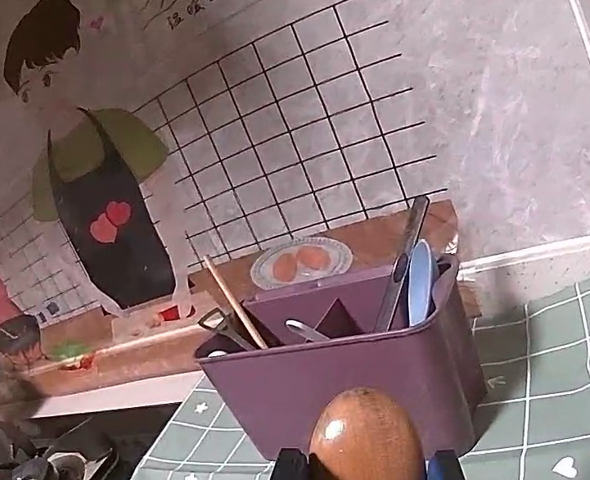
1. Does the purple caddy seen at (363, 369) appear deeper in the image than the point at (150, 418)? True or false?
false
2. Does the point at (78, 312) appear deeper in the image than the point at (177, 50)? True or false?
true
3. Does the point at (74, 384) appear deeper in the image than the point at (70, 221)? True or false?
true
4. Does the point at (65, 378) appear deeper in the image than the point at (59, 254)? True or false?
true
